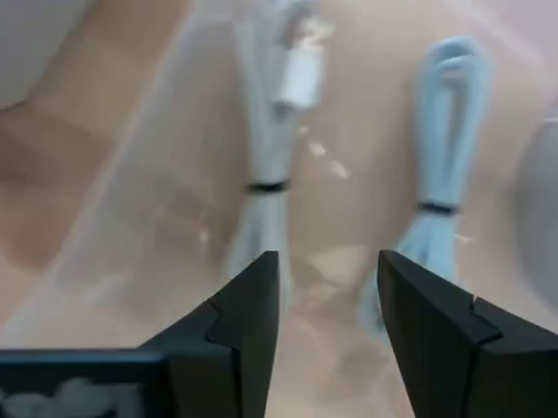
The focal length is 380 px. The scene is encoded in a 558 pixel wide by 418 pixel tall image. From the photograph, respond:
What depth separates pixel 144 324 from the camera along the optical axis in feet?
0.507

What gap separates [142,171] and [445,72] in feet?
0.391

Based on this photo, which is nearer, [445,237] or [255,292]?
[255,292]

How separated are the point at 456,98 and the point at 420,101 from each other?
0.013m

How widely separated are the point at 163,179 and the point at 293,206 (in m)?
0.051

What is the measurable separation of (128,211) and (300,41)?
3.49 inches

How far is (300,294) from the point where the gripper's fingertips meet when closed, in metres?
0.052

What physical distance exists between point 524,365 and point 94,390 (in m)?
0.054

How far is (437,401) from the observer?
7.6 centimetres

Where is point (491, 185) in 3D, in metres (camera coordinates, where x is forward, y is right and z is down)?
(0.155, 0.090, -0.010)

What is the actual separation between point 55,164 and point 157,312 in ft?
0.222

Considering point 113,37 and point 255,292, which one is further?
point 113,37

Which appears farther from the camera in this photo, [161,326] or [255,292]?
[161,326]

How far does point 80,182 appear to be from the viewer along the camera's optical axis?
0.145 meters

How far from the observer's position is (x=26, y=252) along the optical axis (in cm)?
14.7

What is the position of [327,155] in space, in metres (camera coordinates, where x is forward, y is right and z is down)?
(0.149, 0.019, -0.021)

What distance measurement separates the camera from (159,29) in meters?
0.138

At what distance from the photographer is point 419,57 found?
0.145 m

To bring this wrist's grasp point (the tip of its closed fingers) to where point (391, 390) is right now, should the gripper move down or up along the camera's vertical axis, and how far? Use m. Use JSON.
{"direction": "down", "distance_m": 0.063}

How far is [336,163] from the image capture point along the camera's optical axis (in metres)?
0.150

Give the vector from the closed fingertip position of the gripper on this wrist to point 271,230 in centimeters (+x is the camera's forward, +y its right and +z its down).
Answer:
(2.7, -2.0, -1.1)

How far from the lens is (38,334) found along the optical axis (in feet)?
0.501

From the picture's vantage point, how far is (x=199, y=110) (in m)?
0.143

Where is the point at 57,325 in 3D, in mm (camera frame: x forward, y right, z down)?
(152, -86, 46)

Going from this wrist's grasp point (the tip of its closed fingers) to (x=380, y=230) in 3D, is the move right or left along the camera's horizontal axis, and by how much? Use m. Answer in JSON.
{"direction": "right", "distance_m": 0.025}
